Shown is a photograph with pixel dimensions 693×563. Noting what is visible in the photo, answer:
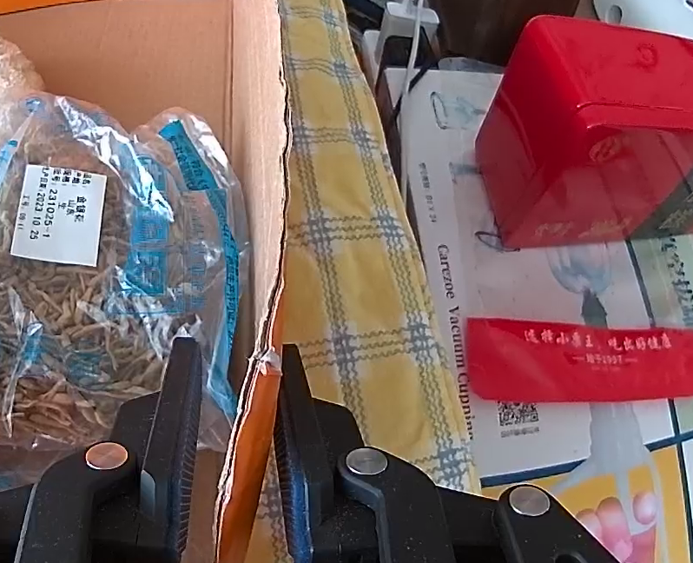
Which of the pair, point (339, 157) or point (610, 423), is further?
point (610, 423)

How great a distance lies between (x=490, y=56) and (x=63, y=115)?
37.4cm

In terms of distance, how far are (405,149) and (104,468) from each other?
29.5 centimetres

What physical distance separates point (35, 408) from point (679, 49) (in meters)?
0.352

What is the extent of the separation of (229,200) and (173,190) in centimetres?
1.9

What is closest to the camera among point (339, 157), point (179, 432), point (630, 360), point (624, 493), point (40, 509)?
point (40, 509)

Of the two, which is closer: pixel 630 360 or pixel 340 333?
pixel 340 333

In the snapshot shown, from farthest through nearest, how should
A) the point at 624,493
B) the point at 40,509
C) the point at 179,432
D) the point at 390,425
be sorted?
the point at 624,493 → the point at 390,425 → the point at 179,432 → the point at 40,509

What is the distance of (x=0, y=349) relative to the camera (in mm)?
112

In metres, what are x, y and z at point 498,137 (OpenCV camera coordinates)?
(0.092, -0.081, 0.298)

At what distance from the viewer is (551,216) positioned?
286 millimetres

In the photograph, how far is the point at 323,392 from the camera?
0.577ft

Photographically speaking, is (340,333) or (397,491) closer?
(397,491)

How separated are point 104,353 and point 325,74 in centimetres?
17.4

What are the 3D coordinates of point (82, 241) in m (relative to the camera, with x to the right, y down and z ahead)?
(-0.073, -0.010, 0.135)

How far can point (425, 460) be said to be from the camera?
0.171 m

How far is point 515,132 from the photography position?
278 millimetres

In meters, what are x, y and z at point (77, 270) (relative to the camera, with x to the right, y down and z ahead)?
(-0.072, -0.002, 0.132)

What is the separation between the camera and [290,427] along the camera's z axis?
91 mm

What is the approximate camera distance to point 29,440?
0.369ft

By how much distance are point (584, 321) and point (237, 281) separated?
234 mm

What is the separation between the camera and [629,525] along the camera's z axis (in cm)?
24.8

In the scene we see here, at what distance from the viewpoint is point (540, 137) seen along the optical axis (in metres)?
0.254
